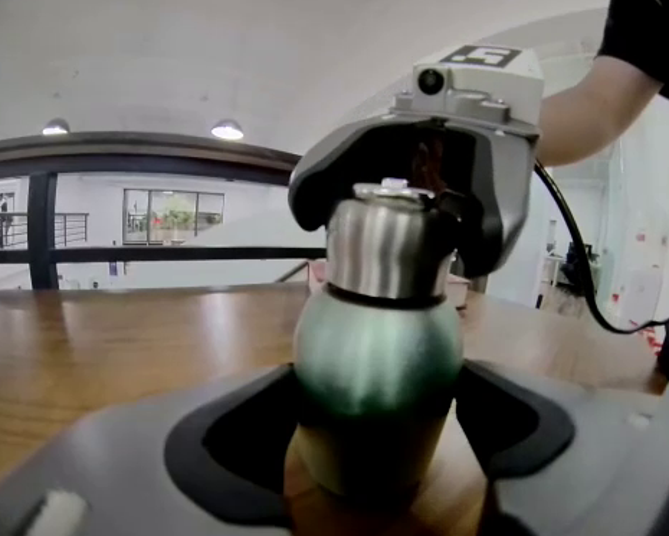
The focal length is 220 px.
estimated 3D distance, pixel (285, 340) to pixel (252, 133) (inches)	237.2
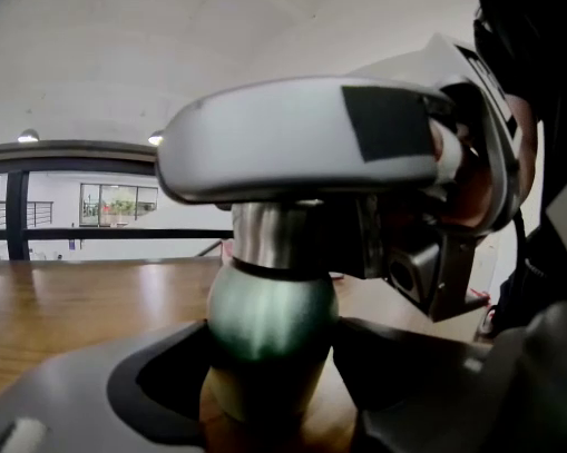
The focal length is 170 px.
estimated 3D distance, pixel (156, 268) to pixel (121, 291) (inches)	4.4
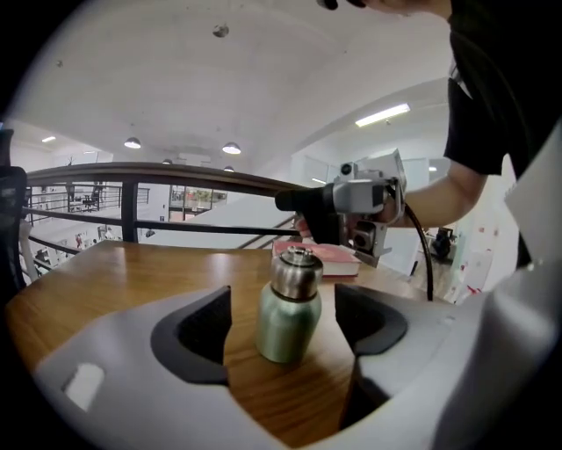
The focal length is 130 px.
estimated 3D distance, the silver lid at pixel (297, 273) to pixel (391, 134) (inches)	152.3
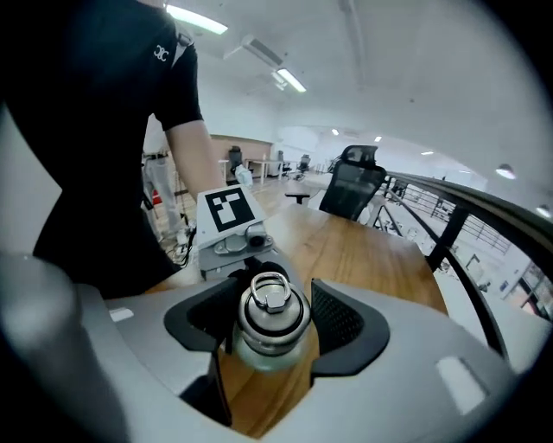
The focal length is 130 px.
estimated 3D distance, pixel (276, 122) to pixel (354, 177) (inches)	181.5
